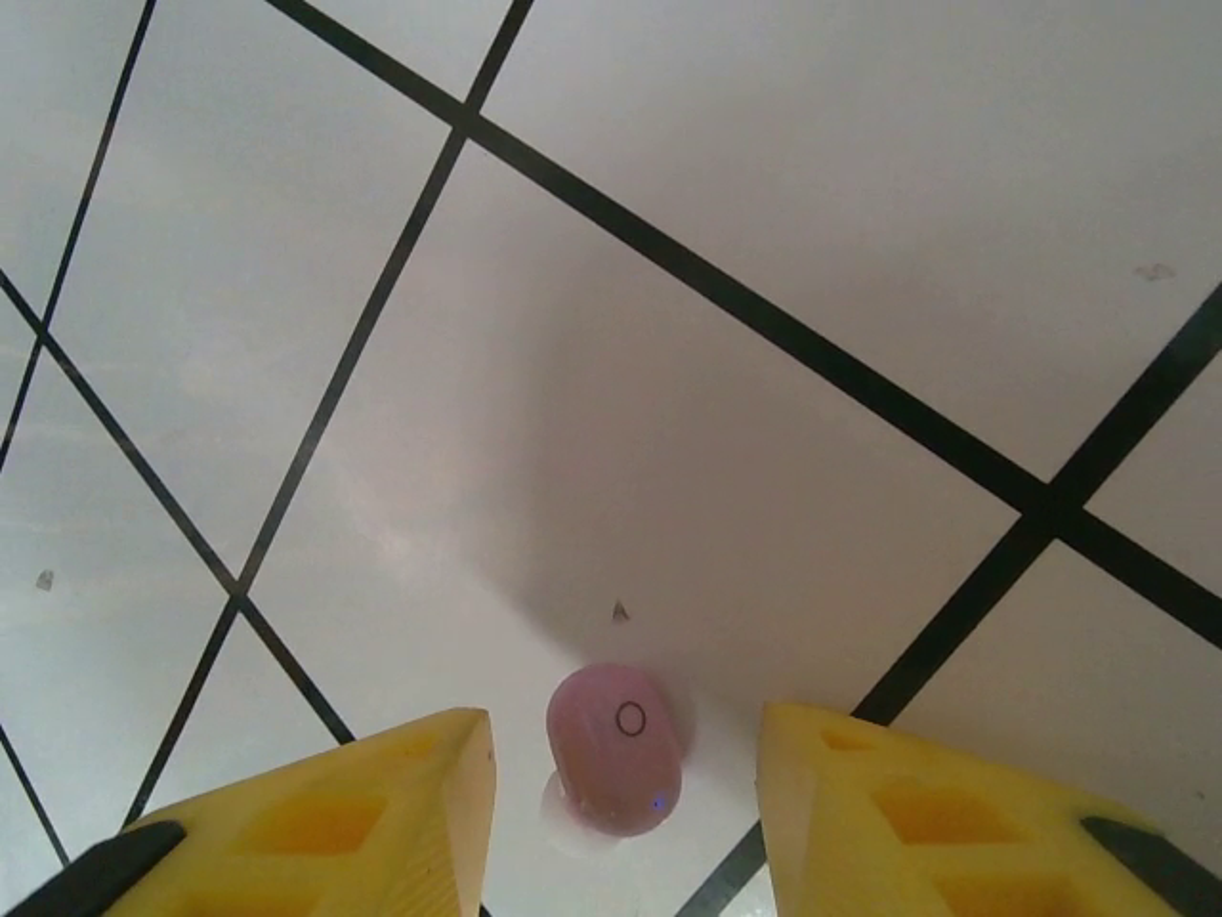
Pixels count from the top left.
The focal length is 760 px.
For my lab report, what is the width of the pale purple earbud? Approximately 16 millimeters
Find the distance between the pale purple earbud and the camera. Approximately 92 millimeters
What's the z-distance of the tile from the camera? Approximately 92 millimeters
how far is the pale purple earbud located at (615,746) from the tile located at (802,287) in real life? Approximately 61 millimeters
